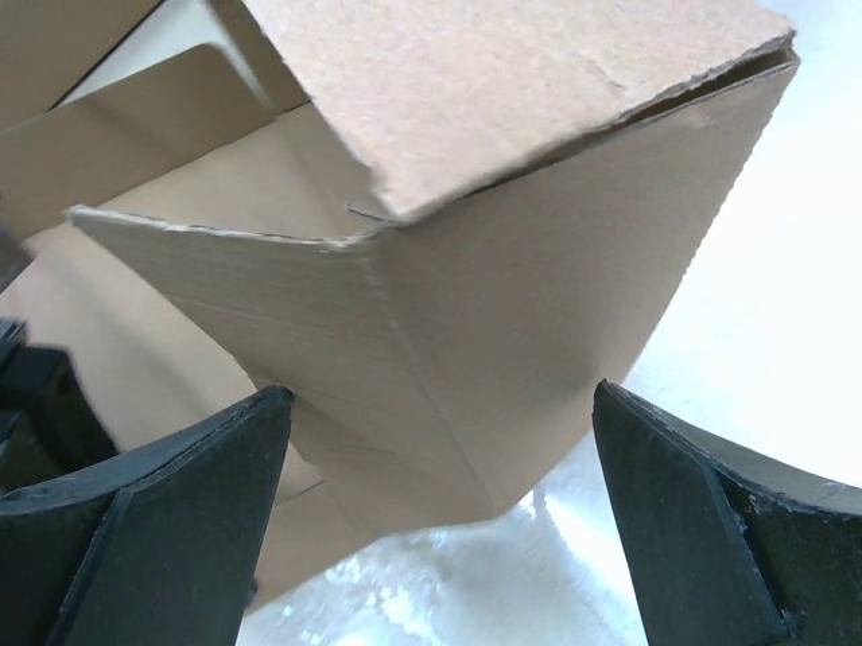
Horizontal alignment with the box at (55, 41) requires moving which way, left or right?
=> Pretty sure it's left.
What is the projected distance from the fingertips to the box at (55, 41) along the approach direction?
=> Close to 0.271 metres.
